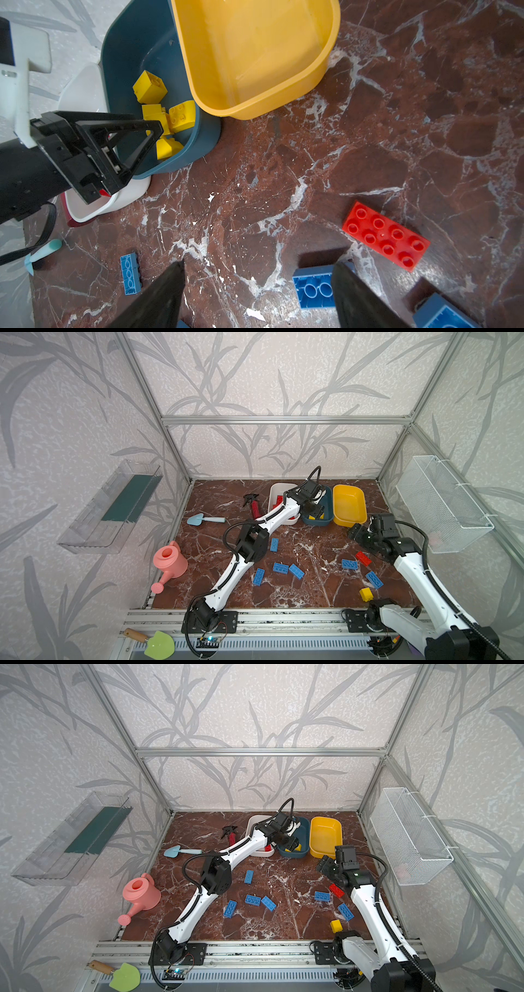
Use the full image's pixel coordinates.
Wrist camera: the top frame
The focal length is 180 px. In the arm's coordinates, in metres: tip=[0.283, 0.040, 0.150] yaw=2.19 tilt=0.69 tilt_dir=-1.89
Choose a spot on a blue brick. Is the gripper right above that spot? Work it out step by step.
Blue brick: pixel (311, 286)
Where the gripper would land: (305, 217)
Offset right in the image ≈ 0.008 m
Offset up in the image ≈ -0.065 m
Image right, in the arm's axes = (cos(yaw), sin(yaw)) = (cos(2.19), sin(2.19)) = (-0.580, 0.814)
Image up, in the arm's axes = (-sin(yaw), cos(yaw)) = (-0.814, -0.580)
Move = offset right × image right + offset up × image up = 0.008 × (-0.580, 0.814) + (-0.065) × (-0.814, -0.580) = (0.048, 0.044) m
Goal = tip + move = (0.283, 0.040) + (0.048, 0.044) = (0.331, 0.084) m
Distance to move = √(0.048² + 0.044²) = 0.065 m
Lined up (within 0.02 m)? 0.065 ≥ 0.02, so no
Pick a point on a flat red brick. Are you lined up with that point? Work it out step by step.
Flat red brick: pixel (386, 236)
Where the gripper would land: (305, 217)
Offset right in the image ≈ 0.076 m
Offset up in the image ≈ -0.007 m
Image right, in the arm's axes = (cos(yaw), sin(yaw)) = (cos(2.19), sin(2.19)) = (-0.580, 0.814)
Image up, in the arm's axes = (-sin(yaw), cos(yaw)) = (-0.814, -0.580)
Move = offset right × image right + offset up × image up = 0.076 × (-0.580, 0.814) + (-0.007) × (-0.814, -0.580) = (-0.038, 0.066) m
Goal = tip + move = (0.283, 0.040) + (-0.038, 0.066) = (0.245, 0.106) m
Distance to move = √((-0.038)² + 0.066²) = 0.076 m
Lined up (within 0.02 m)? 0.076 ≥ 0.02, so no
